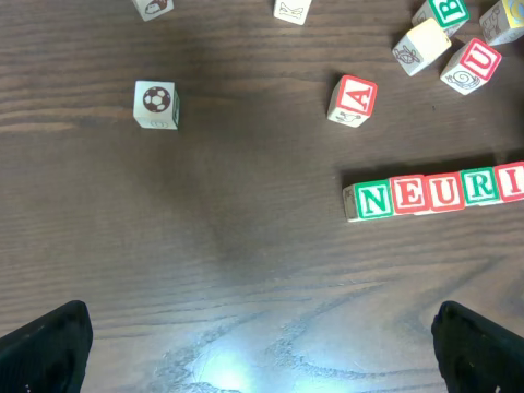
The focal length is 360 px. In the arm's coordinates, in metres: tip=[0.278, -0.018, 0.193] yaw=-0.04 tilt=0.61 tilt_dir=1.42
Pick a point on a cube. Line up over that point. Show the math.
Cube: pixel (425, 43)
Where the gripper would land: (238, 274)
Error right in the image ≈ 0.150 m
Error up in the image ≈ 0.192 m
Image right, in the arm's axes = (cos(yaw), sin(yaw)) = (cos(-0.04), sin(-0.04)) = (0.999, -0.040)
Image up, in the arm's axes = (-sin(yaw), cos(yaw)) = (0.040, 0.999)
Move = error right · image right + error up · image up = 0.150 · (0.999, -0.040) + 0.192 · (0.040, 0.999) = (0.158, 0.186) m
Goal = tip + move = (0.278, -0.018) + (0.158, 0.186) = (0.436, 0.168) m
Length of the move = √(0.158² + 0.186²) = 0.244 m
Already lined up (within 0.02 m)? 0.244 ≥ 0.02, so no
